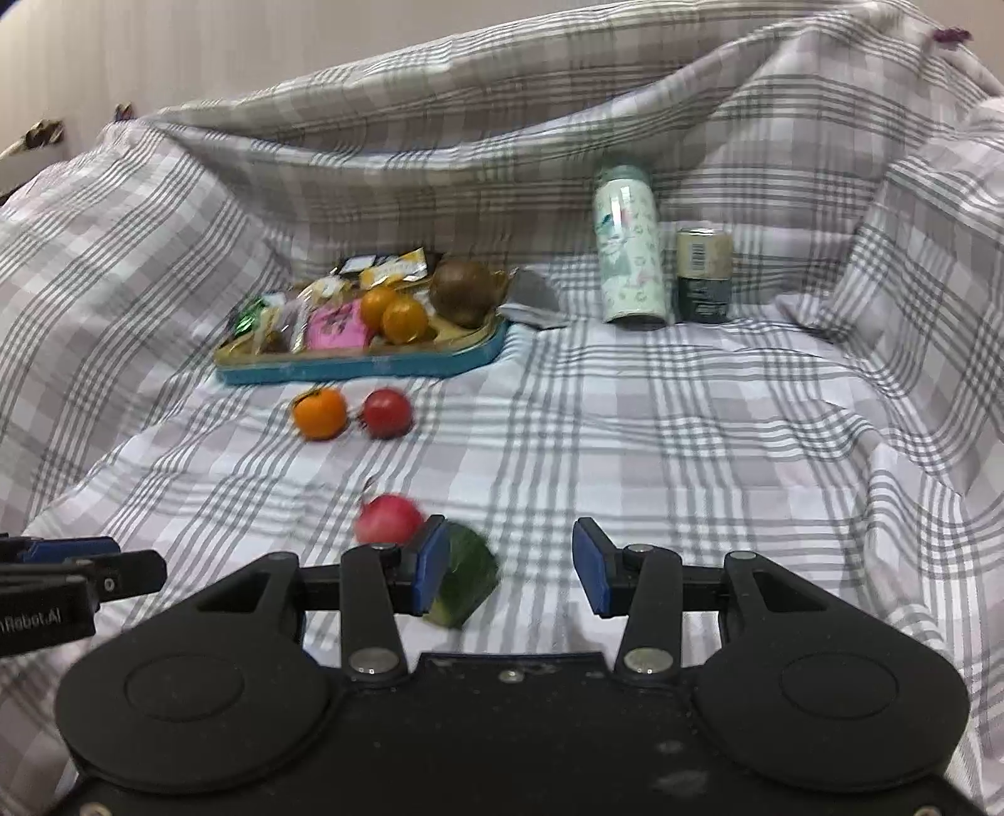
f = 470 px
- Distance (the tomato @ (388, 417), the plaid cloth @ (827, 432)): 310 millimeters.
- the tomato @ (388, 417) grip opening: 37 millimeters.
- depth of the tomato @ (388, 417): 315 millimeters.
